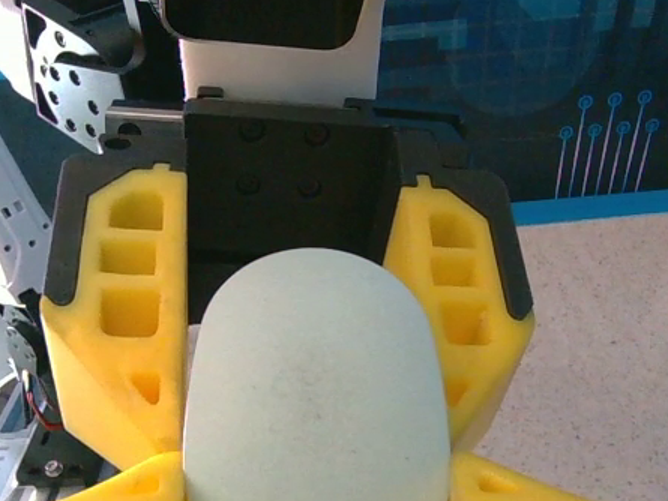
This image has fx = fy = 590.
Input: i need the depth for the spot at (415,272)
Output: around 122 mm
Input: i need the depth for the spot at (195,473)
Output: around 80 mm
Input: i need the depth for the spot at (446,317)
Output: around 119 mm
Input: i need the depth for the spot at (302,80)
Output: around 159 mm
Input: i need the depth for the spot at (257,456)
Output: around 82 mm
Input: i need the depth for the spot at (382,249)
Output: around 148 mm
